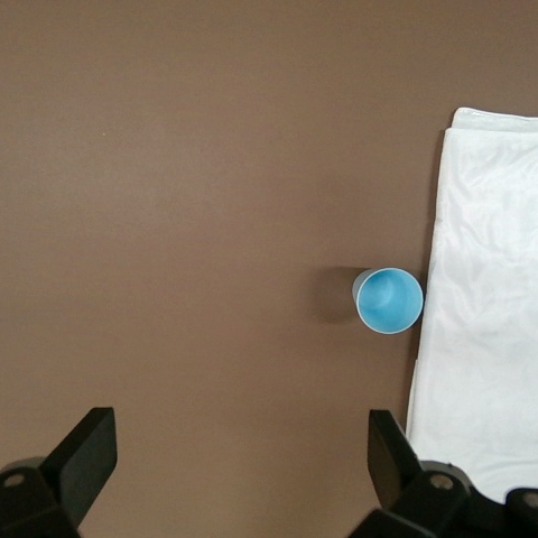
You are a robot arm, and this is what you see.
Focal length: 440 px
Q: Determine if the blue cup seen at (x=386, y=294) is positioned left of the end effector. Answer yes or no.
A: No.
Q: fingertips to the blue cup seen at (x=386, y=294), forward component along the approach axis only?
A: 40.9 cm.
